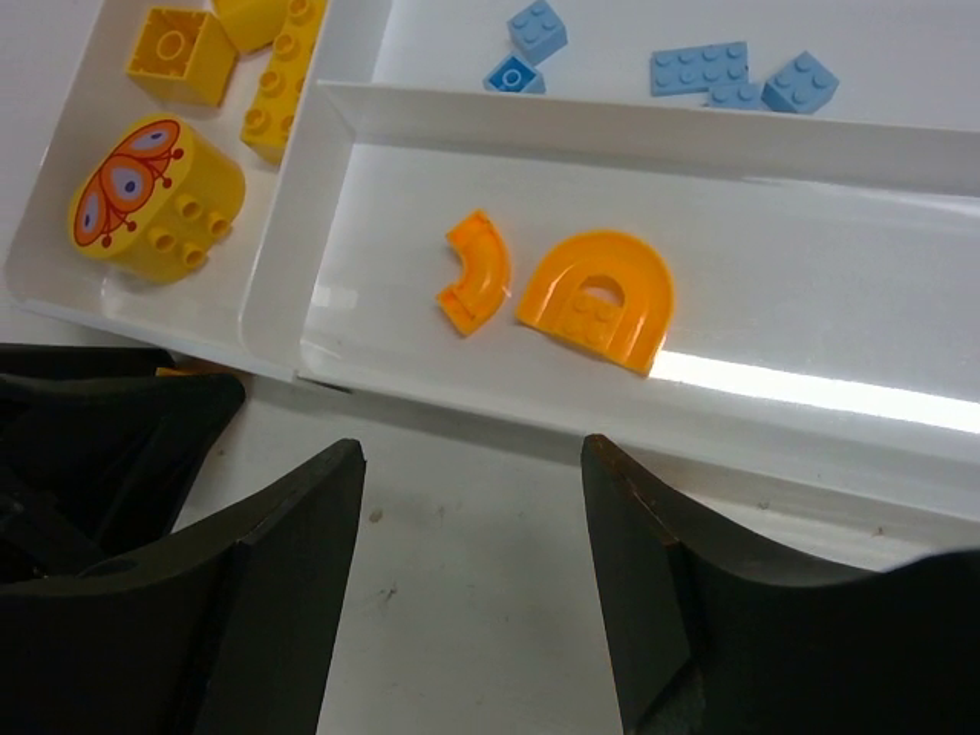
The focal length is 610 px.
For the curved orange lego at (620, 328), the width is 5 centimeters.
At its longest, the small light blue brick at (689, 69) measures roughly 3 centimeters.
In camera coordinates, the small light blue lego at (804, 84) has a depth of 19 centimeters.
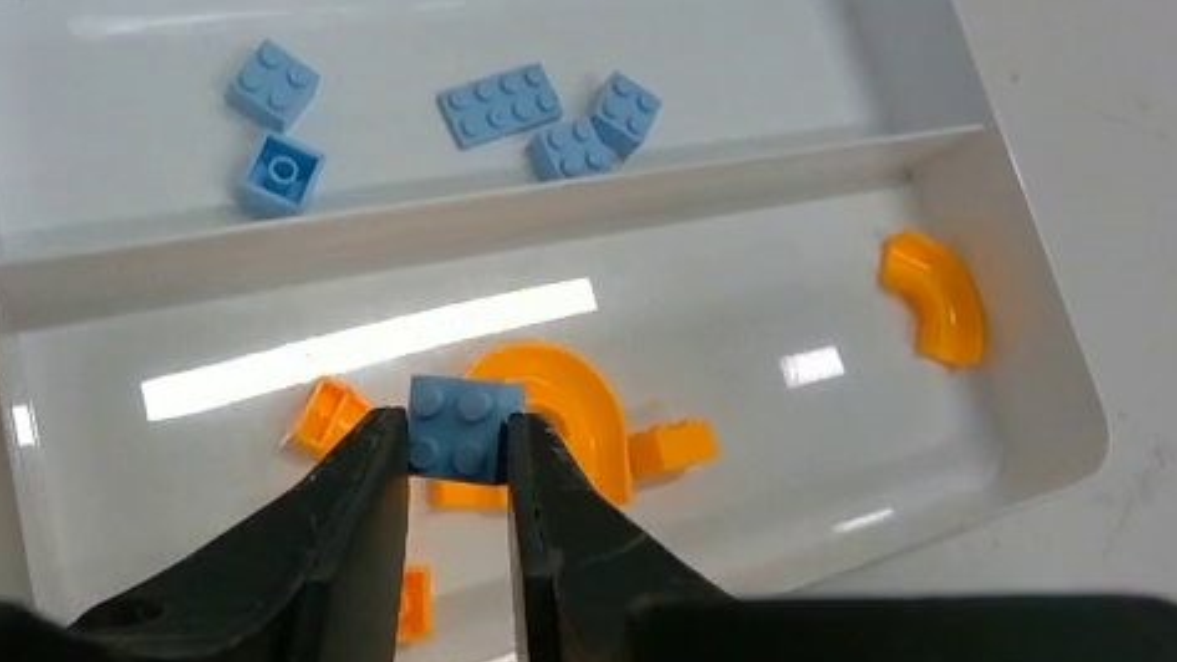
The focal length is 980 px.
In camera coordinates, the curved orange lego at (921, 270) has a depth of 29 centimeters.
